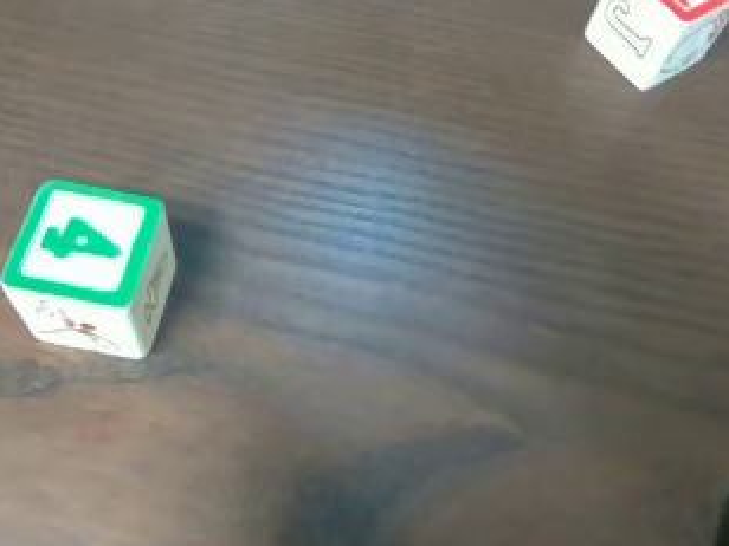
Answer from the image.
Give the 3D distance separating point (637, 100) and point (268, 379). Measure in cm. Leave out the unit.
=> 14.9
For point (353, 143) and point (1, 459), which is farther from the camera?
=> point (353, 143)
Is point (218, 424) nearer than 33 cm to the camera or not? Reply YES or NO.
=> YES
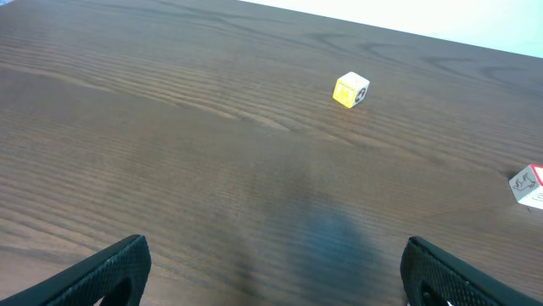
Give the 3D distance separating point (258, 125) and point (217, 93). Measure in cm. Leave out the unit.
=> 7.7
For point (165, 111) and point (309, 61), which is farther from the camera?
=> point (309, 61)
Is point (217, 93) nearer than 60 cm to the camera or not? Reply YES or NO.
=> YES
